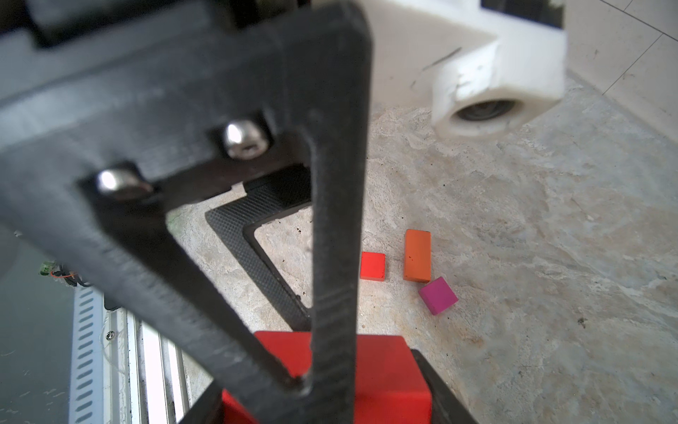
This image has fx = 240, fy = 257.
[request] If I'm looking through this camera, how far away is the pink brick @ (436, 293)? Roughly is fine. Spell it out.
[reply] two hundred seventy-four millimetres
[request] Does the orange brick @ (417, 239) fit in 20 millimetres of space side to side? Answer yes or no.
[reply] no
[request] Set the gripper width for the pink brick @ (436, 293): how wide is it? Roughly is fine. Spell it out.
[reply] thirty-three millimetres
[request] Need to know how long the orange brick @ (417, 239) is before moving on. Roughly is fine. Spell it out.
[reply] sixty-one millimetres
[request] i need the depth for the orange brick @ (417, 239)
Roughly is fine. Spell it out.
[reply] three hundred two millimetres
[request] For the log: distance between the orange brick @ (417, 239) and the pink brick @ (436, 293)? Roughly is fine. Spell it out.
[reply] sixty-five millimetres
